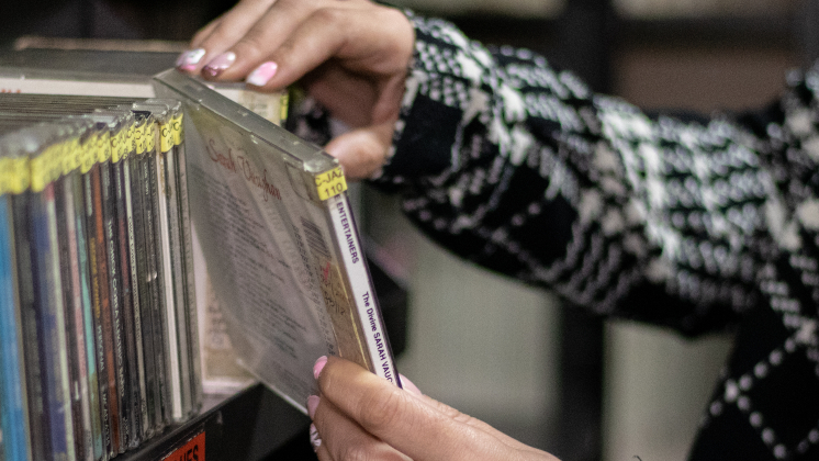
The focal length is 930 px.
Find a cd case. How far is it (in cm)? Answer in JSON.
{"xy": [278, 243], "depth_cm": 45.9}
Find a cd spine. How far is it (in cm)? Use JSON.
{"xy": [361, 289], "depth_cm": 42.0}
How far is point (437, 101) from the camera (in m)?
0.63
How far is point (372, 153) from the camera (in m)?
0.63
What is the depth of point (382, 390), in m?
0.45
